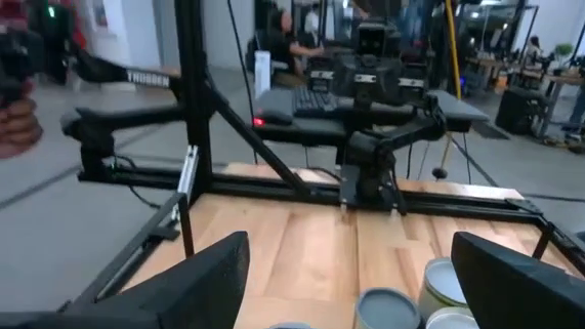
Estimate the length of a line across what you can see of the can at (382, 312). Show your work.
Actual span ≈ 6.1 cm
Opposite edges: (358, 305), (420, 323)
Apparent span = sqrt((420 - 358)^2 + (323 - 305)^2) = 65 px
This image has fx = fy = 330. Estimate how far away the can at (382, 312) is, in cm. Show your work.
Depth = focal length * actual span / apparent span = 330 * 6.1 / 65 = 31.0 cm
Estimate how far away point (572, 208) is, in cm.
254.9
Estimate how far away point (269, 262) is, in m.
0.529
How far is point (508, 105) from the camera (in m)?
4.291
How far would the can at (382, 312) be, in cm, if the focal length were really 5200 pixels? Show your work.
Depth = focal length * actual span / apparent span = 5200 * 6.1 / 65 = 488.0 cm
